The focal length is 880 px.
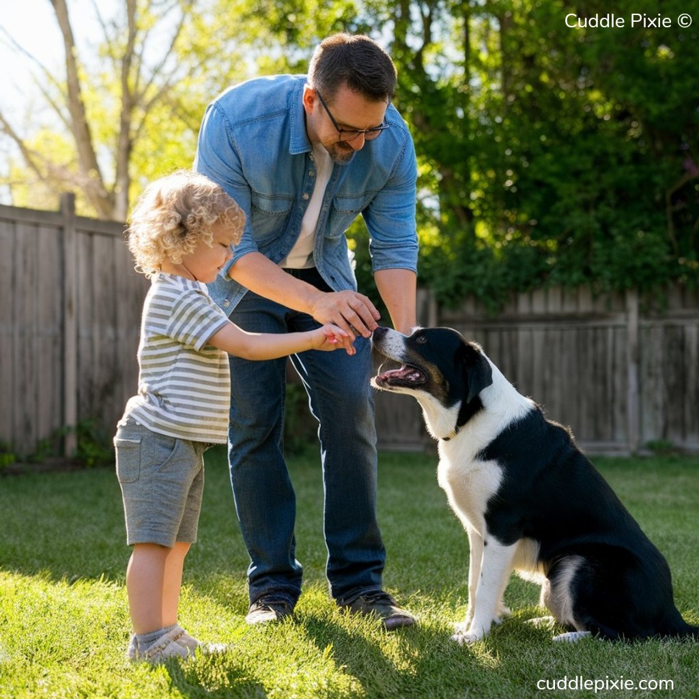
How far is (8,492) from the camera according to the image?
660cm

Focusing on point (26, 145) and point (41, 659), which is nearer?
point (41, 659)

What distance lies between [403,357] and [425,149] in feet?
30.8

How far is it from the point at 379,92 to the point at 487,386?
1204 mm

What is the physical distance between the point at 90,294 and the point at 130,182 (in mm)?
13918

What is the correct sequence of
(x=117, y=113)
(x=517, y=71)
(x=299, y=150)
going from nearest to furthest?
(x=299, y=150) < (x=517, y=71) < (x=117, y=113)

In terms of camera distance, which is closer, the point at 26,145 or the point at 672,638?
the point at 672,638

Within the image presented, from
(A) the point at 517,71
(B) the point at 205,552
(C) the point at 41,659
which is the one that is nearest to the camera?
(C) the point at 41,659

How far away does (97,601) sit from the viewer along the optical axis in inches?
137

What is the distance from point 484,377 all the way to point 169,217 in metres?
1.39

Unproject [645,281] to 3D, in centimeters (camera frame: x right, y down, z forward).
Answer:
(330, -76, 976)

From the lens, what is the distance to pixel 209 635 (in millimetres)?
3105

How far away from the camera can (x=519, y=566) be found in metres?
3.44

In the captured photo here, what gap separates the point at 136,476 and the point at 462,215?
10555 mm

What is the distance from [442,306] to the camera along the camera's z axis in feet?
35.0

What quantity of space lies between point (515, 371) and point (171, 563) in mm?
8033

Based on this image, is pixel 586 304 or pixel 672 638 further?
pixel 586 304

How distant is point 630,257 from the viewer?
9.75m

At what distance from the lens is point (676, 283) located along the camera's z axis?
987cm

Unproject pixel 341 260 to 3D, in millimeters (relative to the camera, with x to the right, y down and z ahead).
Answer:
(-34, -381, 3746)

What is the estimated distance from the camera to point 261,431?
354cm

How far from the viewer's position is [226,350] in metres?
2.82

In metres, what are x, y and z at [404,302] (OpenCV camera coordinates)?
(0.23, -0.20, 3.67)
